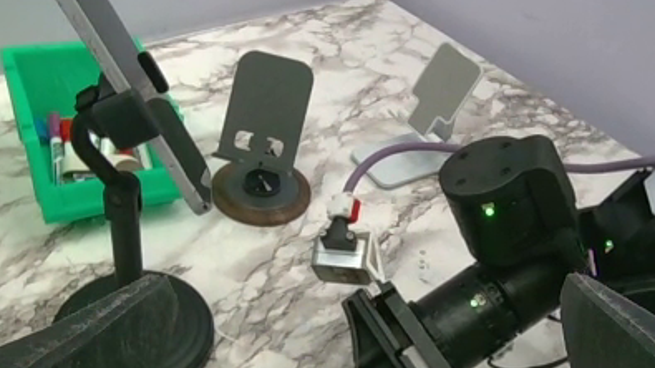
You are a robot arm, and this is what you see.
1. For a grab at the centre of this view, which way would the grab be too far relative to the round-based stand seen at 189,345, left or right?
right
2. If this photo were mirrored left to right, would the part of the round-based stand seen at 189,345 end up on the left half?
no
